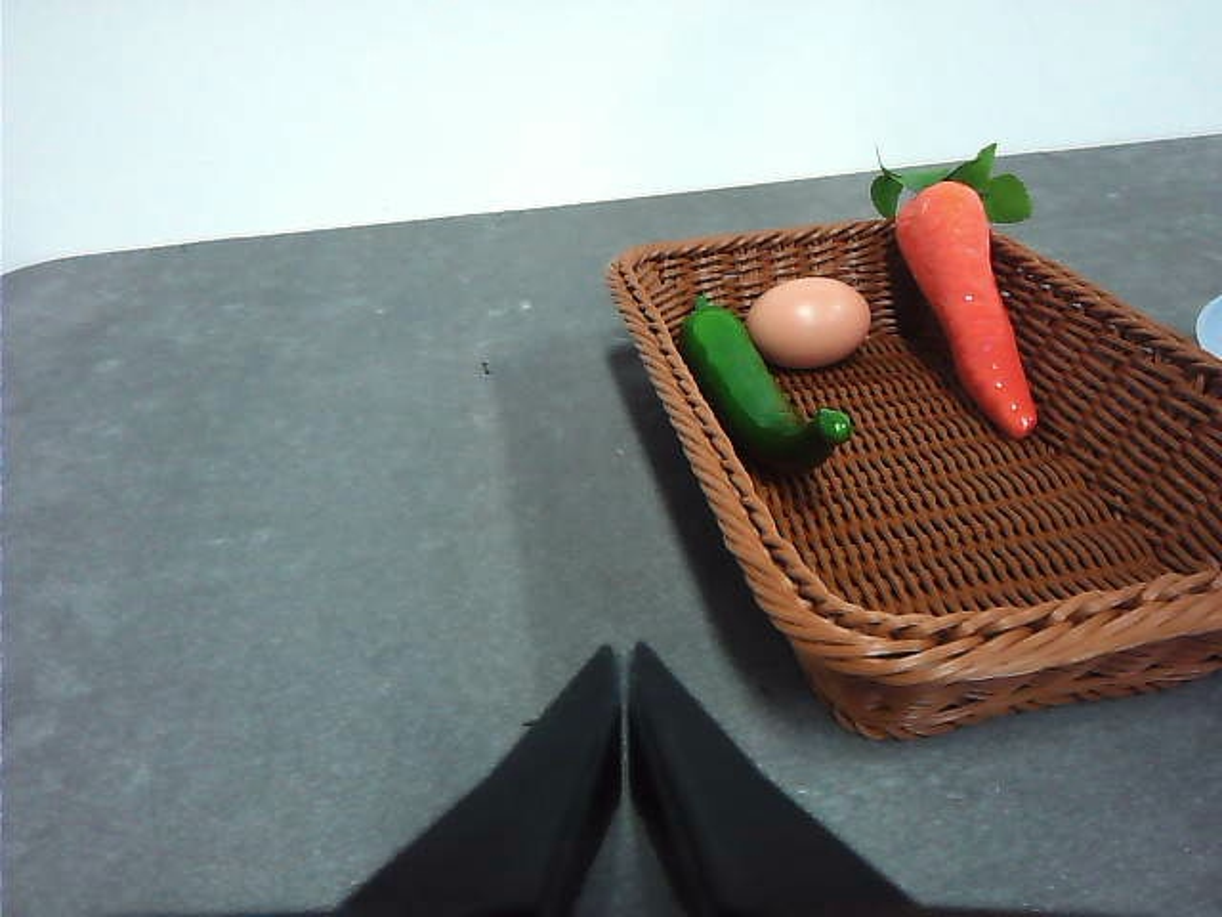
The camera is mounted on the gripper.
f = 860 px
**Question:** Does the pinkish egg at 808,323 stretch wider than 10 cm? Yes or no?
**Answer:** no

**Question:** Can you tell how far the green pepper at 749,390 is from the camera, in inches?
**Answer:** That's 14.2 in.

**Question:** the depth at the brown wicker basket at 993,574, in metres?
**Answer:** Somewhere near 0.301 m.

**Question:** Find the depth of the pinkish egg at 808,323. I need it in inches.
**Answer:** That's 15.9 in.

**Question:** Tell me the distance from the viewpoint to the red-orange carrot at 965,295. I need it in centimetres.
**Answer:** Roughly 38.8 cm.

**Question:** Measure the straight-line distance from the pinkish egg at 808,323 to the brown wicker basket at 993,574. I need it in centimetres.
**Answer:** Just about 15.2 cm.

